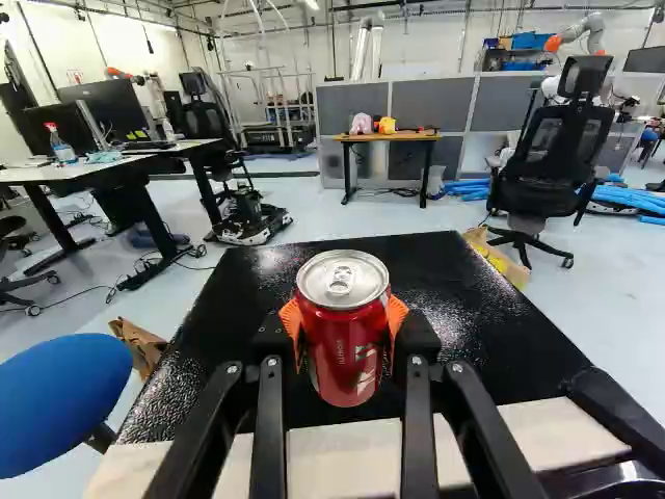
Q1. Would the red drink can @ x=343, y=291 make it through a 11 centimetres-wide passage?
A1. Yes

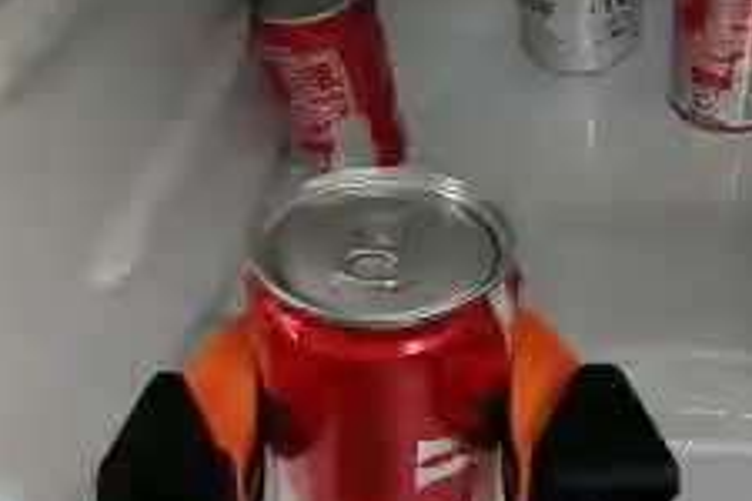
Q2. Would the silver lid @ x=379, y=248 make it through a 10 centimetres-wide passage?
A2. Yes

